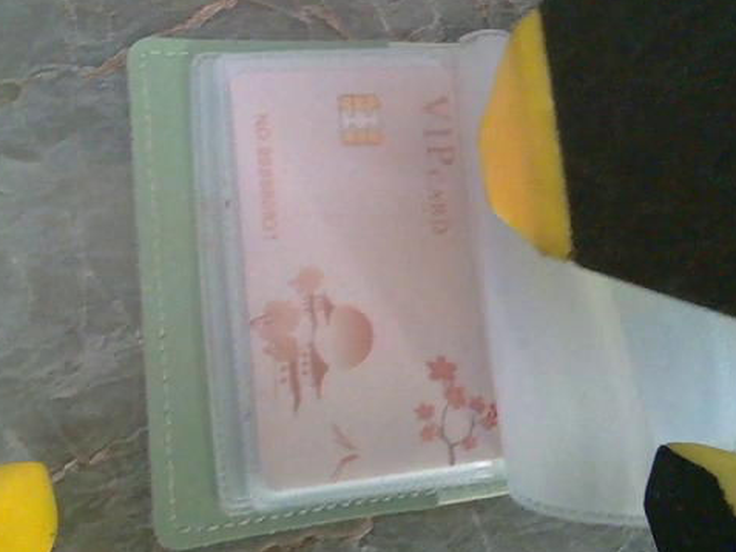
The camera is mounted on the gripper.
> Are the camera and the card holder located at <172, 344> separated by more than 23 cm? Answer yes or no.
No.
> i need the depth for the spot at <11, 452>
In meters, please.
0.120 m.
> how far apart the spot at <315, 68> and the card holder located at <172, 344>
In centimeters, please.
6.6 cm.
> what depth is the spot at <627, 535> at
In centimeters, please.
14.3 cm.
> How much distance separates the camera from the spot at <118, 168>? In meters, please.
0.130 m.
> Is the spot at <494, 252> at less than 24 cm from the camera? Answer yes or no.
Yes.
